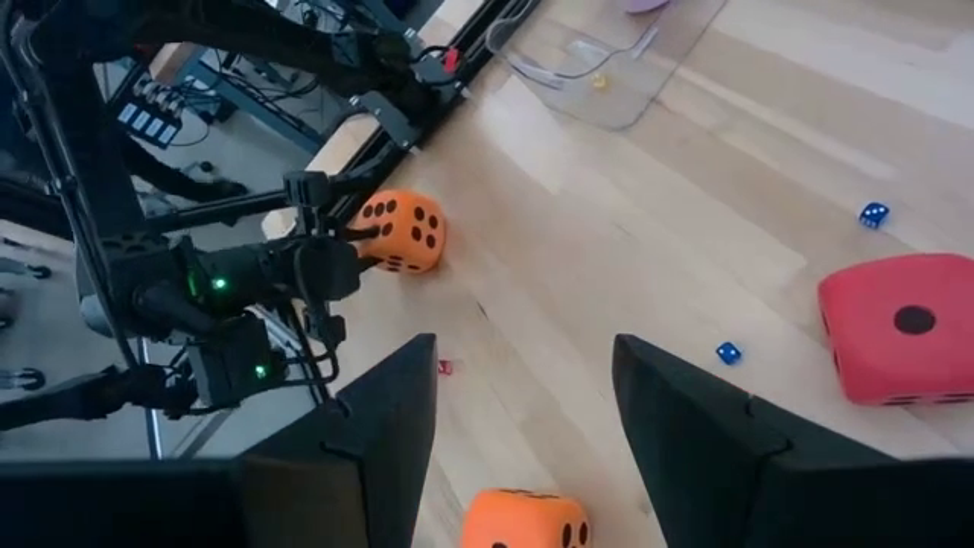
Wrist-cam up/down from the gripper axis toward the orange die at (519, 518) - down
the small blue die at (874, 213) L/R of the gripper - right
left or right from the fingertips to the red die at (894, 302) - right
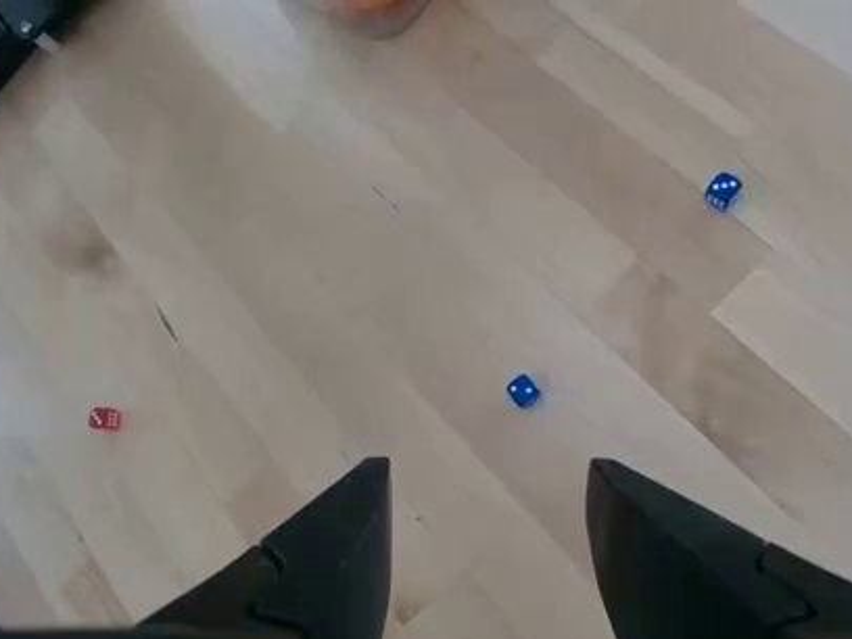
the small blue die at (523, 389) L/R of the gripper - right
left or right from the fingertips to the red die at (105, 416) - left
